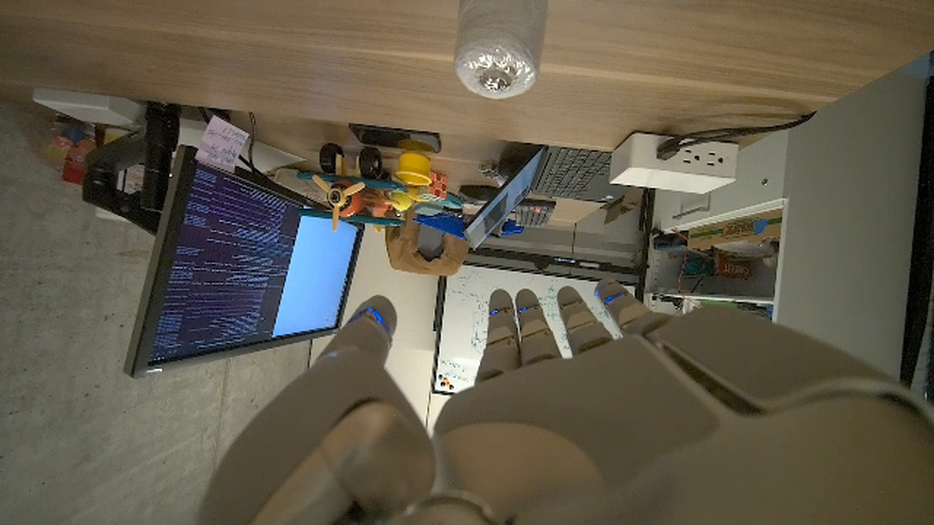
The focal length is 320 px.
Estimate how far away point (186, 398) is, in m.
1.301
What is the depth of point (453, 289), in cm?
199.0
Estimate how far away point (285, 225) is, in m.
0.784
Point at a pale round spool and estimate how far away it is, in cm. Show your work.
Pixel: (496, 43)
Edges: (457, 44), (540, 51)
Size in the image = sqrt((540 - 457)**2 + (51 - 44)**2) = 83 px
Real size ~ 4.4 cm
Distance = focal length * real size / size in the image = 320 * 4.4 / 83 = 17.0 cm
